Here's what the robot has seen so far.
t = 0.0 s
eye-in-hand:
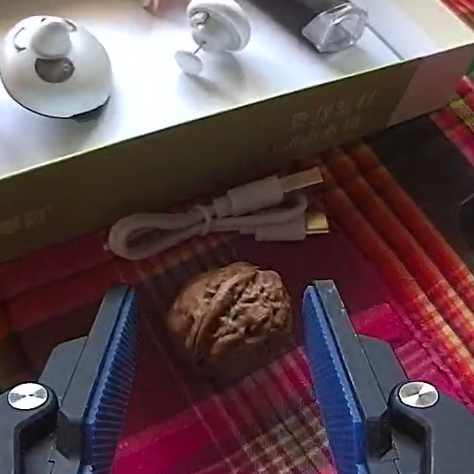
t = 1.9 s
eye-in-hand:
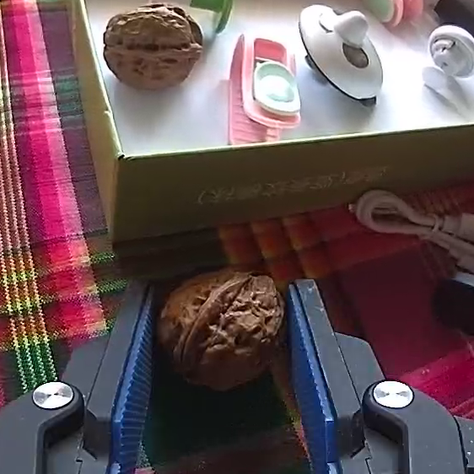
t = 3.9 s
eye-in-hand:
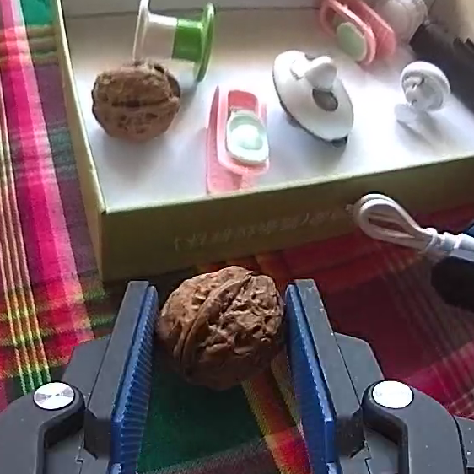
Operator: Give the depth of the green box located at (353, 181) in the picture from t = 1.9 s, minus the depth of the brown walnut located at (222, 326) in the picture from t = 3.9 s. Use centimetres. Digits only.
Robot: 4.4
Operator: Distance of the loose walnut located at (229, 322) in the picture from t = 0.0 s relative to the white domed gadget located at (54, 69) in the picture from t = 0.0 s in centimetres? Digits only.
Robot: 9.5
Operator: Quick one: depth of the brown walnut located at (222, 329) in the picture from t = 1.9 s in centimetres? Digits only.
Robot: 10.4
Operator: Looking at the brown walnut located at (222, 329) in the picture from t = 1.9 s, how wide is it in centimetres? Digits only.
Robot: 2.8
